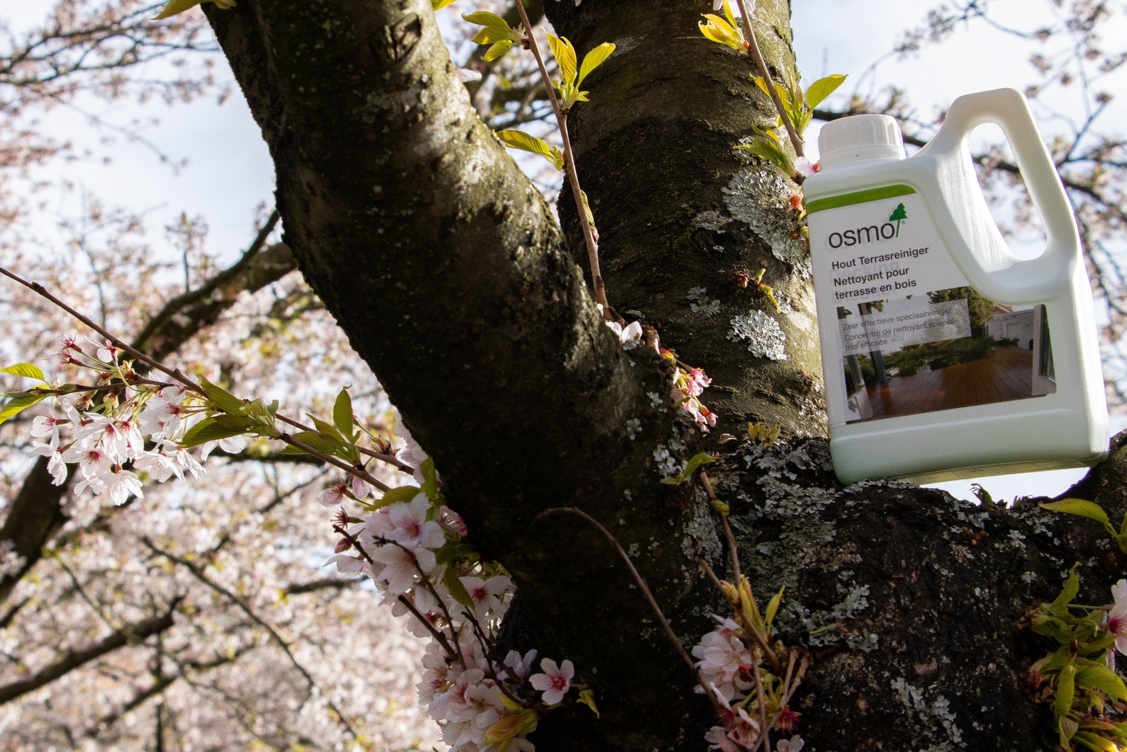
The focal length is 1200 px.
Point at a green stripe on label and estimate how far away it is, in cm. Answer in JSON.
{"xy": [860, 196], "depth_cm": 62.7}
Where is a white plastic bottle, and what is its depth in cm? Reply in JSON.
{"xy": [948, 307], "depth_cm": 60.2}
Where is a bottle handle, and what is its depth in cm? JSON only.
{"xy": [1028, 163], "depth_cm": 63.4}
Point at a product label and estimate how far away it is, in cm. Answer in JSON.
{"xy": [916, 314], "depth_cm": 60.6}
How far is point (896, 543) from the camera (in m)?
0.58
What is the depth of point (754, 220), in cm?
78.8
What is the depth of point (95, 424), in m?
0.62
